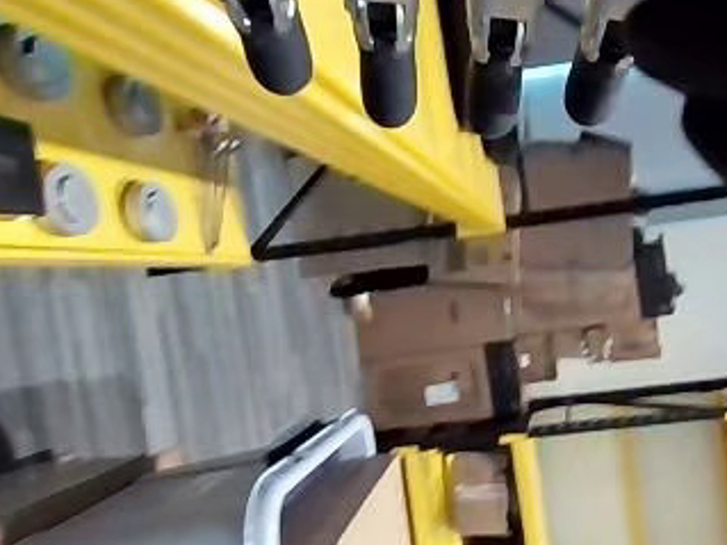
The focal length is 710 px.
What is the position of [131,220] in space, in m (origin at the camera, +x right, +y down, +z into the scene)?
(-0.311, -0.070, 1.052)

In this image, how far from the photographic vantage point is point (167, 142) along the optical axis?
3.917 ft

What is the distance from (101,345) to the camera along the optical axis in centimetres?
129.5

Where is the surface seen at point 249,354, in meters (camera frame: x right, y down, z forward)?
(-0.275, 0.204, 1.829)

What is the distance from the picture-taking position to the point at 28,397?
112.2 cm

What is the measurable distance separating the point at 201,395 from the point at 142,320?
0.247m

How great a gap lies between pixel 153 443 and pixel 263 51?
51.88 inches

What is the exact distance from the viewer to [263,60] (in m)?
0.199

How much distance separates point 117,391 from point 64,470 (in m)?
0.293

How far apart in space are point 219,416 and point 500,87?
153.5 cm

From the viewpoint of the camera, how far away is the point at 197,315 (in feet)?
5.294

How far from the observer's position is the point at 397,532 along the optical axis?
3.260 feet

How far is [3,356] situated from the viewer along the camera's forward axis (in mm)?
1091

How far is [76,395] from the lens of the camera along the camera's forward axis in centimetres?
122.0

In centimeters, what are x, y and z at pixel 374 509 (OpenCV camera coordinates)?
(1.5, 30.0, 90.2)

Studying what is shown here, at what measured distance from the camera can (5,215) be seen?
807 millimetres

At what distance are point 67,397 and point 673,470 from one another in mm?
1256
